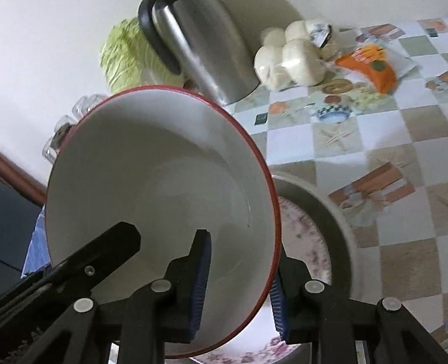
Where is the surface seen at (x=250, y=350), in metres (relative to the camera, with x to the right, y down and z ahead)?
(0.022, 0.156, 0.201)

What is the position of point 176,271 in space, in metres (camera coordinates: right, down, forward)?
(-0.017, 0.033, 0.090)

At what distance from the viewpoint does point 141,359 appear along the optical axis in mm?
49

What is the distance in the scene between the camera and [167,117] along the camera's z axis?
117 mm

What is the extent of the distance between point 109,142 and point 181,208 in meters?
0.06

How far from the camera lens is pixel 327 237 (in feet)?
0.70

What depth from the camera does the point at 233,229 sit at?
0.467ft

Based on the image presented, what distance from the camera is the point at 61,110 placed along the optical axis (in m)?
0.74

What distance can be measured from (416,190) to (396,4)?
39.1cm

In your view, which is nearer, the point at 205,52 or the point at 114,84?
the point at 205,52

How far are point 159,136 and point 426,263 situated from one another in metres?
0.27

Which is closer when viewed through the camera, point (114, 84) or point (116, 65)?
point (116, 65)

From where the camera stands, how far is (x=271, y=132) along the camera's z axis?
0.37 m

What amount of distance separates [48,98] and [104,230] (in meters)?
0.82

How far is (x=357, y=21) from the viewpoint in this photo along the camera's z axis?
0.39m

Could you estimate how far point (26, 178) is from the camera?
1.27 m

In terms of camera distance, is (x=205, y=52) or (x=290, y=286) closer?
(x=290, y=286)

